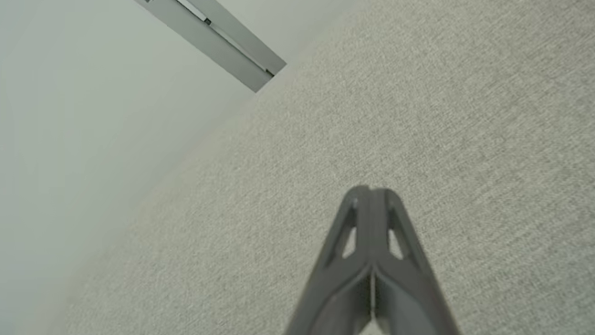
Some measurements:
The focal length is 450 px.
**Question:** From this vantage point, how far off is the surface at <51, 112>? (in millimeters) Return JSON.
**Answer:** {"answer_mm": 716}

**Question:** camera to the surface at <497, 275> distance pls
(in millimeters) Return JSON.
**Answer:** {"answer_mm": 147}

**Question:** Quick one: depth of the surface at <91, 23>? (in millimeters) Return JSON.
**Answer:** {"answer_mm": 677}

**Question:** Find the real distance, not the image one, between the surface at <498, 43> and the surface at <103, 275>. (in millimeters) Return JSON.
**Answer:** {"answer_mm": 412}

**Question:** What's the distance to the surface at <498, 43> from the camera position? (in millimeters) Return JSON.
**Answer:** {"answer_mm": 205}

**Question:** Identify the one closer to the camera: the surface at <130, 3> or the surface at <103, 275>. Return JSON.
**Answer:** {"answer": "surface at <103, 275>"}

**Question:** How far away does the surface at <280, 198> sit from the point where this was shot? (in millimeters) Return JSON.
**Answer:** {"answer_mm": 275}

